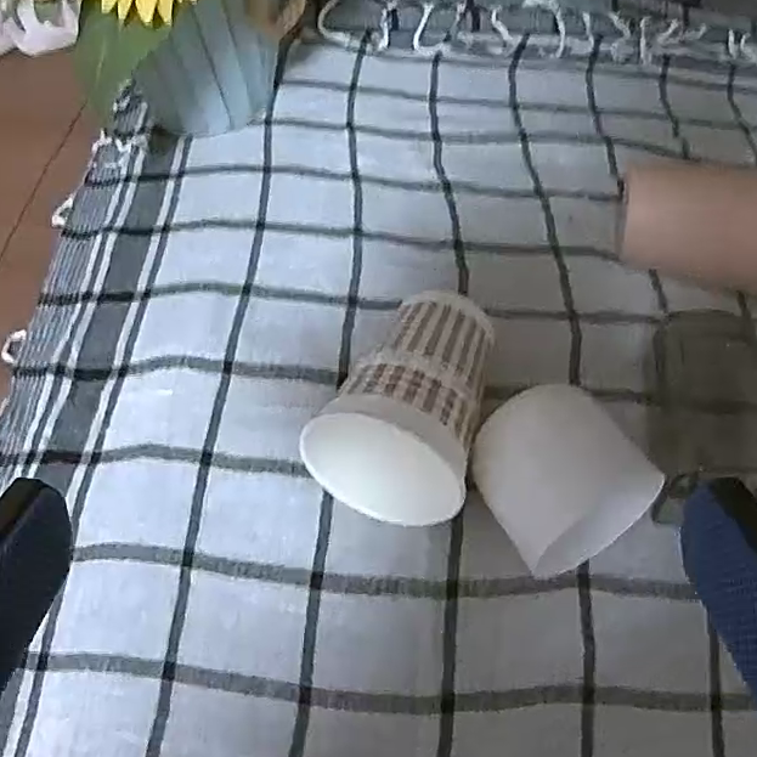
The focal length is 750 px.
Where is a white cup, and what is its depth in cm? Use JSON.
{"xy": [555, 469], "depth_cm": 28.4}
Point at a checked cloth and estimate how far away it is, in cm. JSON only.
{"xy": [286, 711], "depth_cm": 27.1}
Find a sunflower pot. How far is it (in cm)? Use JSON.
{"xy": [204, 80], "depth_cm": 48.7}
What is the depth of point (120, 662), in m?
0.283
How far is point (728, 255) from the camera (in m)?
0.389
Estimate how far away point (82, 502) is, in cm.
33.5
